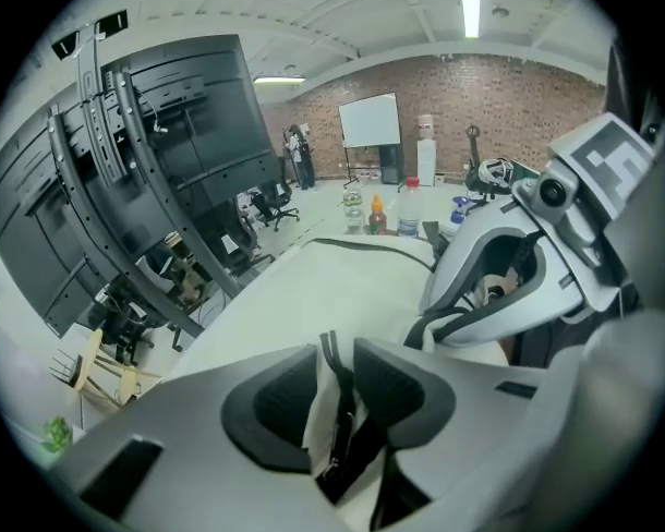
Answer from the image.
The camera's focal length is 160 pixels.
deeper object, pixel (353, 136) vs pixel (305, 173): Pixel (305, 173).
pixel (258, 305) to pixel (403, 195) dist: 0.43 metres.
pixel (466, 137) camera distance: 2.21 metres.
